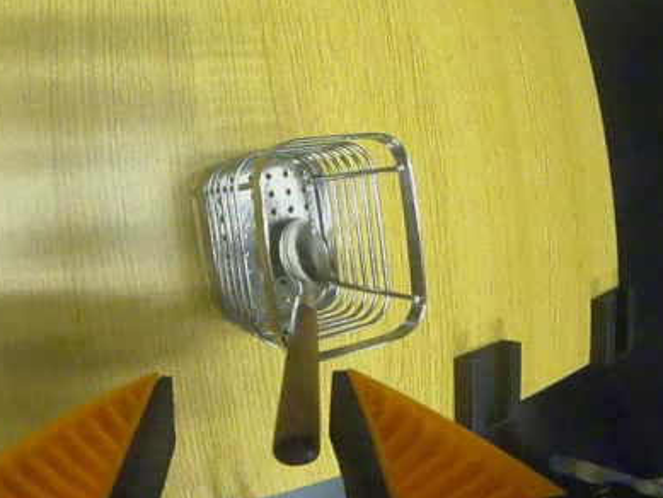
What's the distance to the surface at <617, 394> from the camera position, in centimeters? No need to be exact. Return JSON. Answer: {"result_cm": 97}
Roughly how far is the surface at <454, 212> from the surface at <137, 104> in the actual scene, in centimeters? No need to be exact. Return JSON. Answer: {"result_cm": 24}
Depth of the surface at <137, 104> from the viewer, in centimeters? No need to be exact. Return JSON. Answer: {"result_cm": 29}
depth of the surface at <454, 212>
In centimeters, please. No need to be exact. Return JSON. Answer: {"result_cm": 41}
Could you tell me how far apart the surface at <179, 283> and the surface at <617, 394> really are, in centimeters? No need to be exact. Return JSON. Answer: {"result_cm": 98}
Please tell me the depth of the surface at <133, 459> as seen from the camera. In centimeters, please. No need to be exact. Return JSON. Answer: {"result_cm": 11}
